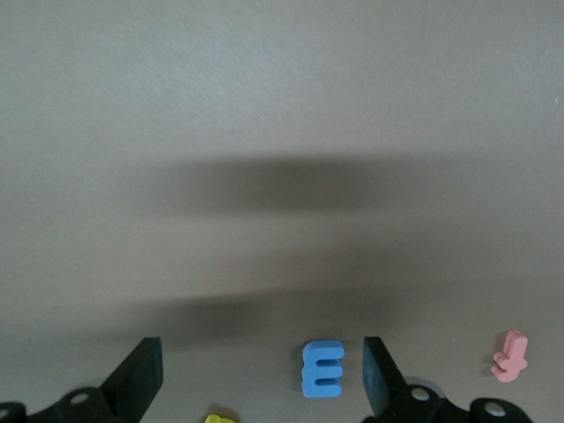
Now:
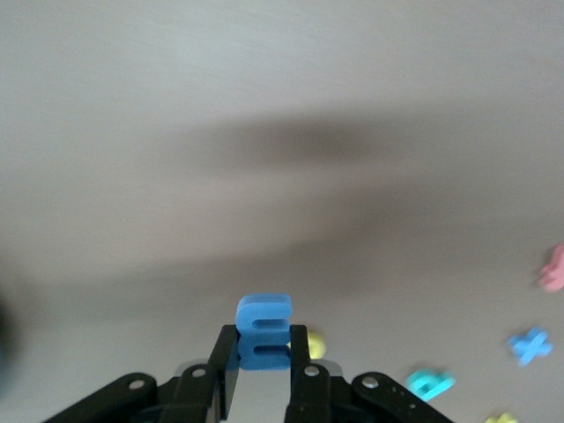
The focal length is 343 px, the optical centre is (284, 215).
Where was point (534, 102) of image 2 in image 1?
[482, 176]
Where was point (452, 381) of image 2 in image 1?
out of view
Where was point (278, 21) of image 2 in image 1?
[207, 65]
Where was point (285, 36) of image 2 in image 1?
[214, 82]
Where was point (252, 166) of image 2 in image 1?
[170, 221]
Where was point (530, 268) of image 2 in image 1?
[480, 354]
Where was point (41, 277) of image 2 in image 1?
out of view
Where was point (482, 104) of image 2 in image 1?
[428, 173]
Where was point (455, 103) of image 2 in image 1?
[399, 170]
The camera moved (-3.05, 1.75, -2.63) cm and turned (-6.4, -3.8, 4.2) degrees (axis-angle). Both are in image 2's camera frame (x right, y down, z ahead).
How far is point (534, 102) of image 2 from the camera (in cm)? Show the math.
Same point in image 1: (482, 176)
Lens distortion: small
Without the rotation = (482, 176) rotated by (6.4, 3.8, -4.2) degrees = (513, 118)
Parallax in x = 513 - 534 = -21 px
Pixels from centre = 513 - 284 = 229 px
Depth = (focal length * move right - pixels from centre * move ahead) / parallax = (343 * (-3.05) - 229 * (-2.63)) / (-21) = (-1046.15 - (-602.27)) / (-21) = -443.88 / (-21) = 21.1 cm
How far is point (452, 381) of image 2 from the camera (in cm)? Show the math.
Same point in image 1: out of view, so can't triangulate
Depth by eye ≈ 28.1 cm
